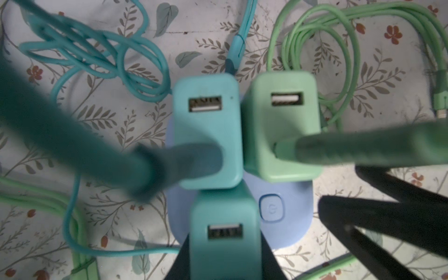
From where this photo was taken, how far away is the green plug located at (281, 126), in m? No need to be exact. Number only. 0.06
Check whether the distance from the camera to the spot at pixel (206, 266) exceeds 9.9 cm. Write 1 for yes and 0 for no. 0
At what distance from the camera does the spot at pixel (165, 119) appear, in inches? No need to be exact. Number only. 5
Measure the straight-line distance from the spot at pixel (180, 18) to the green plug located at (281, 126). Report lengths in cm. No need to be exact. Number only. 14
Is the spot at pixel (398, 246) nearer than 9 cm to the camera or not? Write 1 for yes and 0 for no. 0
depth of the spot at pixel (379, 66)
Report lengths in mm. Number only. 144
